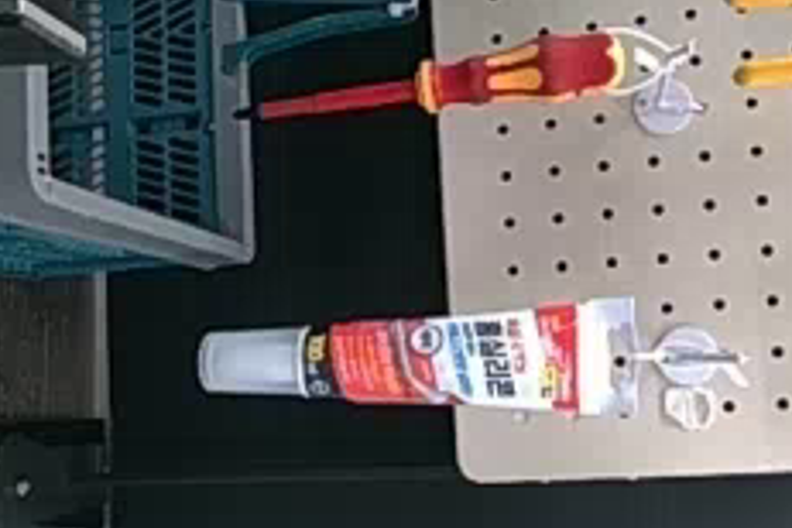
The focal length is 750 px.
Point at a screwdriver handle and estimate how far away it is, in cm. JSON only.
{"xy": [564, 66], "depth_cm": 35.3}
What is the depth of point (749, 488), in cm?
45.0
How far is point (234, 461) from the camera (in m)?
0.520
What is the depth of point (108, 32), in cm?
48.3
